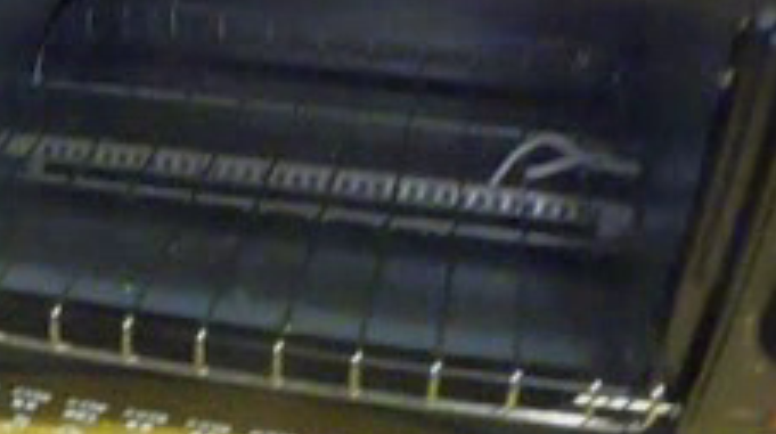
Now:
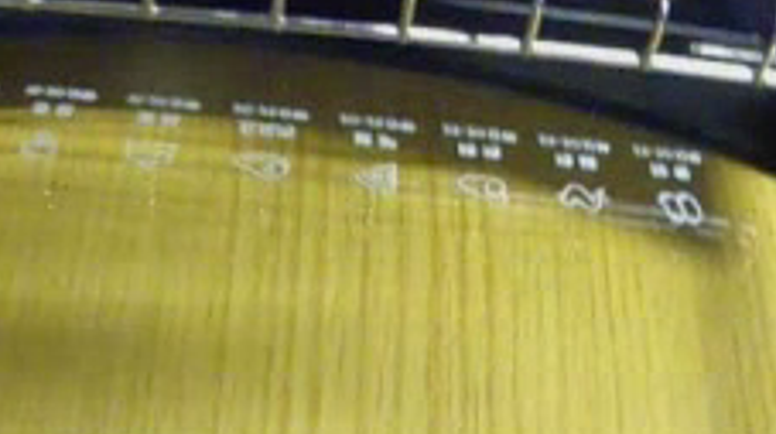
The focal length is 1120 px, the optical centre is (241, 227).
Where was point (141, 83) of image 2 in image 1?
[196, 413]
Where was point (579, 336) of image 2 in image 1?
out of view
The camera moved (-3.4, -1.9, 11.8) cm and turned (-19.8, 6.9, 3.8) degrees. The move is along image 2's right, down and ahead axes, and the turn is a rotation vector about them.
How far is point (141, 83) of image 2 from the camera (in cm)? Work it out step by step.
In image 1: (196, 413)
Lens distortion: too large to triangulate
Depth by eye ≈ 24.8 cm
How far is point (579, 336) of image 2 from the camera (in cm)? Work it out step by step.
In image 1: out of view, so can't triangulate
Depth by eye ≈ 21.2 cm
